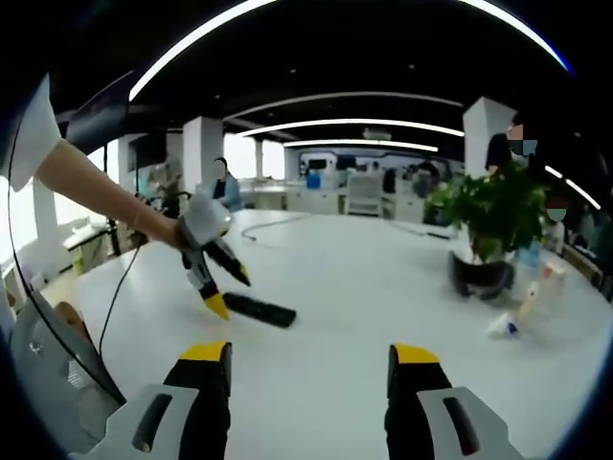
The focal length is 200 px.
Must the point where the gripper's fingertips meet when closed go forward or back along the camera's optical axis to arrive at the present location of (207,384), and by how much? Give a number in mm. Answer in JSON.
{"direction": "back", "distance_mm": 64}

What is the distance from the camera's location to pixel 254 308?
0.340 meters

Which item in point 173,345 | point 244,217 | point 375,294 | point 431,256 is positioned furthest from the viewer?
point 244,217

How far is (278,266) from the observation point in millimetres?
520

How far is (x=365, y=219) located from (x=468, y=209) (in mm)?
686

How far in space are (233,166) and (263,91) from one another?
226.9 centimetres

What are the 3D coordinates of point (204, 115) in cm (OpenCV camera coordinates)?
(-190.9, -244.2, 282.8)

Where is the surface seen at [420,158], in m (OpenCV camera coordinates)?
(3.009, -2.364, 4.457)

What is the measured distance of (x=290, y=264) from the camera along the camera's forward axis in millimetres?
530

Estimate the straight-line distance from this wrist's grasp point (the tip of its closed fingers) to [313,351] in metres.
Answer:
0.162

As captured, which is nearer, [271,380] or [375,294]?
[271,380]

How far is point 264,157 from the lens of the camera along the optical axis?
4.835 metres

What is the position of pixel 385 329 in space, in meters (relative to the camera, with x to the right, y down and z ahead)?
(0.127, 0.134, 0.295)

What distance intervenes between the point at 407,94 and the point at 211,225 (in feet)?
12.307

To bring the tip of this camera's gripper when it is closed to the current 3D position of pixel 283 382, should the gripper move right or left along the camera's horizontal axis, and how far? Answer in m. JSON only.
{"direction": "left", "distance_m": 0.041}

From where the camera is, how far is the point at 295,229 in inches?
34.02

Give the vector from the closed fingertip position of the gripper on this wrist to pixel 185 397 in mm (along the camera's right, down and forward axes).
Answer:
(-58, 2, -77)

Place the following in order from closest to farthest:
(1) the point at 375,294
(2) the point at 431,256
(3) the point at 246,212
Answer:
(1) the point at 375,294 < (2) the point at 431,256 < (3) the point at 246,212

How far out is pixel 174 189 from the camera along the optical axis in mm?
2055

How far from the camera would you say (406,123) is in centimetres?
359.9

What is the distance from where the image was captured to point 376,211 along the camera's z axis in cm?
244.6

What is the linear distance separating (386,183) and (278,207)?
1785mm

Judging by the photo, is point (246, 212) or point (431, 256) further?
point (246, 212)

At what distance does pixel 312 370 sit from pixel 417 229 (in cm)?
87.0

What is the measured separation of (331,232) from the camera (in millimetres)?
813

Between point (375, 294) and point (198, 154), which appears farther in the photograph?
point (198, 154)

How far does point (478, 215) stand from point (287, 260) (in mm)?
512
